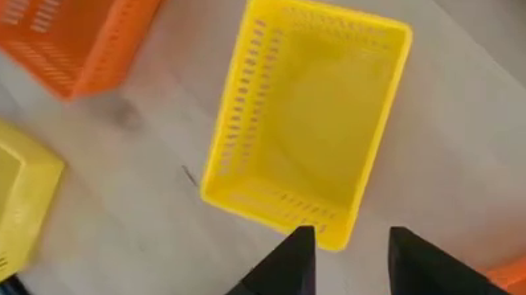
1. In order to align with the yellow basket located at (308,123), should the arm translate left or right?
Left
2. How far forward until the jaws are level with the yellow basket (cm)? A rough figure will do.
23 centimeters
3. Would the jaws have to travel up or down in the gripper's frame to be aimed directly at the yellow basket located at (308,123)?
Down
